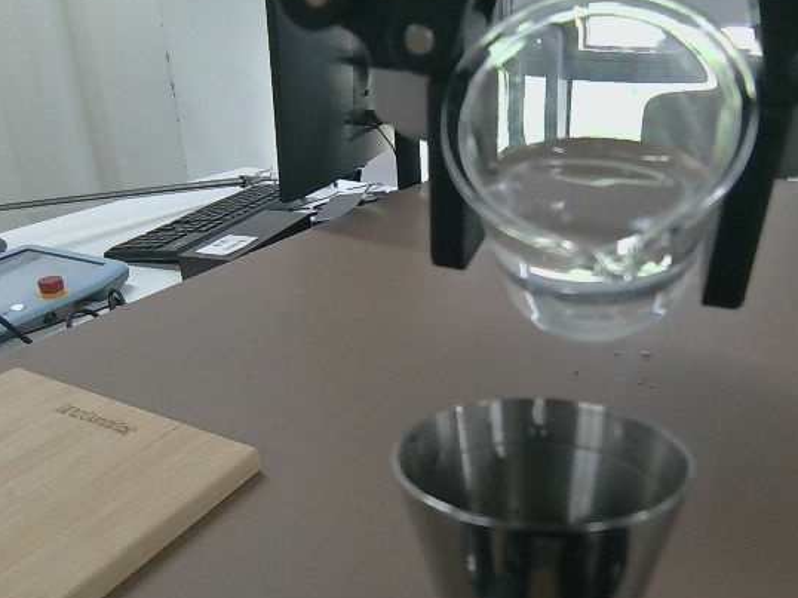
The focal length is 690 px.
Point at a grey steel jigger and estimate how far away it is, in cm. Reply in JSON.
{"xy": [542, 503], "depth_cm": 12.4}
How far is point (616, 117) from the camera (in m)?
0.13
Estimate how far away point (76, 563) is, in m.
0.34
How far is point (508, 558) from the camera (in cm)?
9.1
